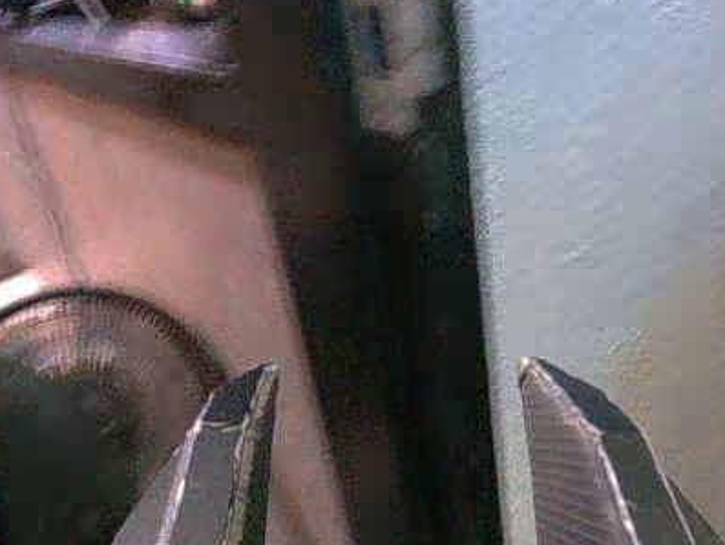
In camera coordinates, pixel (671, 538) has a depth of 75 mm.
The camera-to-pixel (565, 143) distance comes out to 353 mm.
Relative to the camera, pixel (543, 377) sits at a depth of 102 mm.
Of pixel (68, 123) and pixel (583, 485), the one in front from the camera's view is pixel (583, 485).
